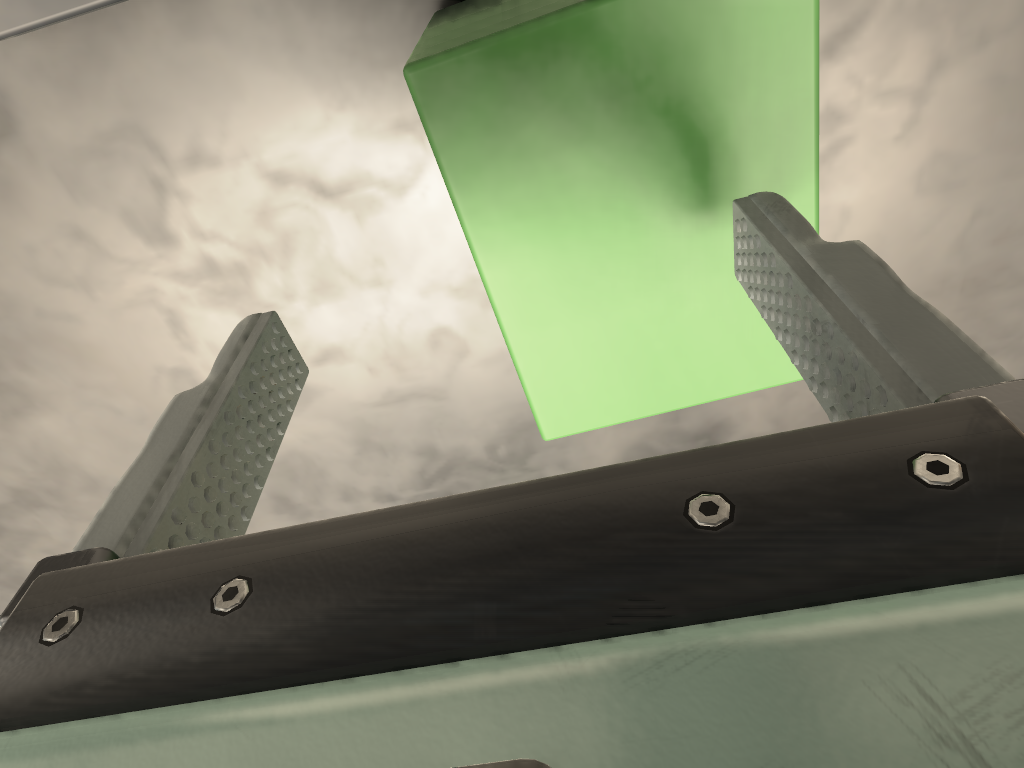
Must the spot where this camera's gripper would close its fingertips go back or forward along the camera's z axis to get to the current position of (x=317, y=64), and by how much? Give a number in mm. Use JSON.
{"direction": "forward", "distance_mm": 64}

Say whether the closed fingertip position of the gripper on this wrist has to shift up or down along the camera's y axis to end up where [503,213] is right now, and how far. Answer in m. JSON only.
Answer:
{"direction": "up", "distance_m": 0.021}

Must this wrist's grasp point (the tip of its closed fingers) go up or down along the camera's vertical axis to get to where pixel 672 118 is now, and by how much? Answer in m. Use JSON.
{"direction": "up", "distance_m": 0.039}

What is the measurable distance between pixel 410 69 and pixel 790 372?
5.43 inches

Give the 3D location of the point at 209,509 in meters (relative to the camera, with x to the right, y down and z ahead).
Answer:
(-0.055, 0.023, 0.112)

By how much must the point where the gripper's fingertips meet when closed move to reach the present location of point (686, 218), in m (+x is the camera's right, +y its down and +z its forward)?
(0.047, -0.020, 0.007)

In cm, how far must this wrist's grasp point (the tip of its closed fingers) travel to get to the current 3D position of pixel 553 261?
2.2

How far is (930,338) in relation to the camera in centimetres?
8.7

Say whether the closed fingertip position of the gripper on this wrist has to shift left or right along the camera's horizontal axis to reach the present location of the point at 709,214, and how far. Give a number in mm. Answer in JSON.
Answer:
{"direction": "right", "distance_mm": 53}

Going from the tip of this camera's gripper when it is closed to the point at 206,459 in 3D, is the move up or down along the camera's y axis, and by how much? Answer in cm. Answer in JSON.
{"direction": "down", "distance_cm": 3.7}

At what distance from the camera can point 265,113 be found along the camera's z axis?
22.5cm

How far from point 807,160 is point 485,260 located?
0.083 m

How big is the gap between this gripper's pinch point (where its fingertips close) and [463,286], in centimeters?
12.2

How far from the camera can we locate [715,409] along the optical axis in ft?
1.041

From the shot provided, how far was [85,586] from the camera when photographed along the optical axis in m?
0.072

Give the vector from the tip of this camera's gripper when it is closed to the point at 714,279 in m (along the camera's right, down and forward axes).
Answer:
(0.058, -0.006, 0.018)

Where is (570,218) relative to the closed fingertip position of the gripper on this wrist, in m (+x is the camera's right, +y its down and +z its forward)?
(0.017, -0.020, 0.007)

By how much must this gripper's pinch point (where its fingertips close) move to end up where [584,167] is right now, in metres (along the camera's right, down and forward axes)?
(0.020, -0.030, -0.001)

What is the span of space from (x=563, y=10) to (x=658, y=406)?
0.115 metres

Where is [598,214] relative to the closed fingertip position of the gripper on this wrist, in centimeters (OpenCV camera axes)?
(2.4, -2.1, 0.6)
